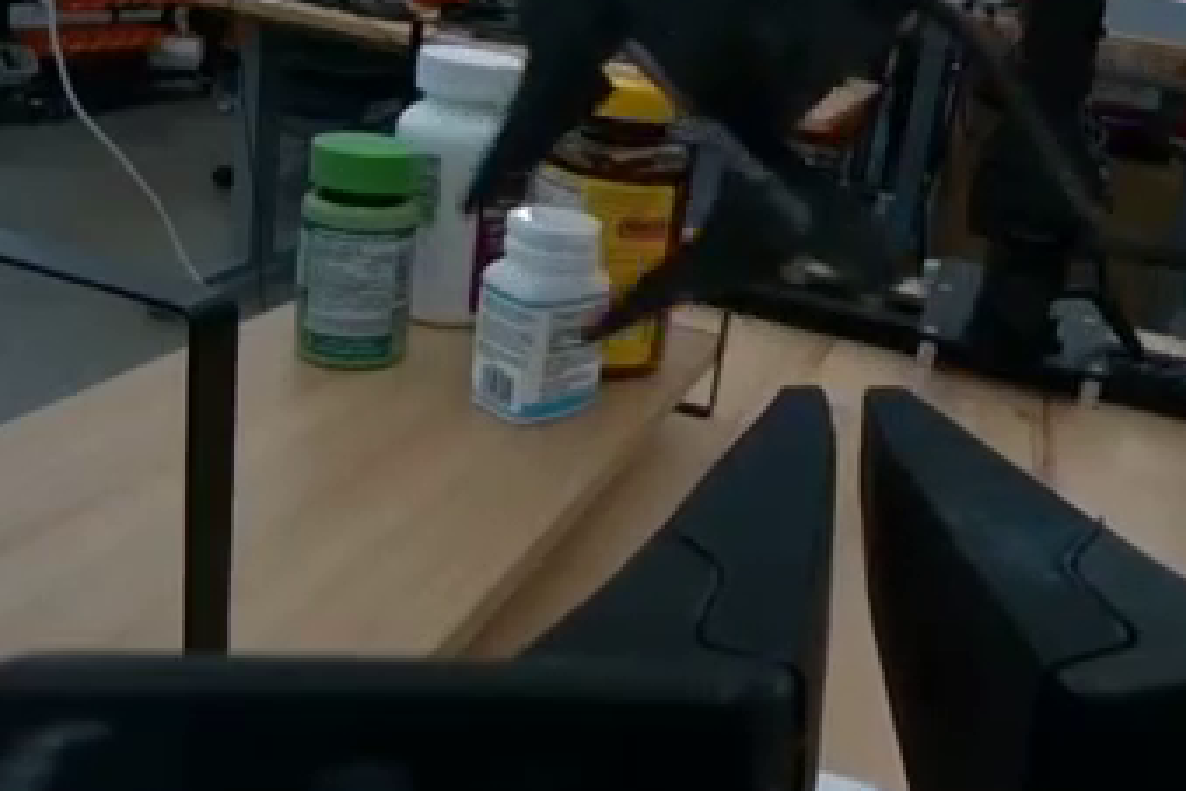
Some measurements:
Q: With image rows numbered from the top starting at zero, is the row number of the white cap seen at (463, 71) smaller than that of the small white bottle seen at (533, 369)?
A: yes
Q: In an upside-down mirrored copy of this picture, flipped only top to bottom, which half holds the green bottle seen at (365, 218): right or left?
A: left
Q: Were the photo printed and hung upside down on a wall, which of the small white bottle seen at (533, 369) or the green bottle seen at (365, 218) would be seen nearer the floor?
A: the green bottle
